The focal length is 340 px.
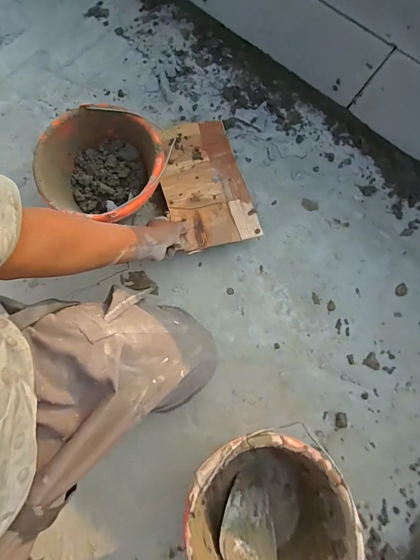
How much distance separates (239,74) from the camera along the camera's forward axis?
80.8 centimetres

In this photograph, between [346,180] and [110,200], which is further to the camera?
[346,180]

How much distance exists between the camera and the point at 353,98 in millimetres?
744

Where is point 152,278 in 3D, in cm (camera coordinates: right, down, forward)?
(-12.8, -0.9, 75.1)

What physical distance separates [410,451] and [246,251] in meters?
0.477

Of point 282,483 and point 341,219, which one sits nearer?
point 282,483

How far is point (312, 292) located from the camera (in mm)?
774

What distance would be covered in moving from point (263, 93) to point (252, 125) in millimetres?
97

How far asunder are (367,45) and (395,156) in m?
0.272

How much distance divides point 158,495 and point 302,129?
0.827 metres

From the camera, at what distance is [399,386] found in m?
0.768

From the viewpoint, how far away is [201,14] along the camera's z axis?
0.791m

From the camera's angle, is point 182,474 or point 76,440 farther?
point 182,474

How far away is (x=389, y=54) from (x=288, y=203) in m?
0.340

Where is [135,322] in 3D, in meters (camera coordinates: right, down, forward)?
(-0.122, 0.062, 0.562)

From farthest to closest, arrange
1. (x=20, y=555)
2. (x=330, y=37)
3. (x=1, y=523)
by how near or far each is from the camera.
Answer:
(x=330, y=37) > (x=20, y=555) > (x=1, y=523)

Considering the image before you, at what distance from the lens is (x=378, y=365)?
0.766 m

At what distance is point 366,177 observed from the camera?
0.805 m

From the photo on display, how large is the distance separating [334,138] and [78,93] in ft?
2.110

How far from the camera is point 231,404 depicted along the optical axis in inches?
29.16

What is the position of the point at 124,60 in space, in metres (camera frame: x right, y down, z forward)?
(-0.217, -0.558, 0.776)

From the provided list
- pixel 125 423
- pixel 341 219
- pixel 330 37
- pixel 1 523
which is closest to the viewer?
pixel 1 523

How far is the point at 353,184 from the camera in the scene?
80.3 centimetres
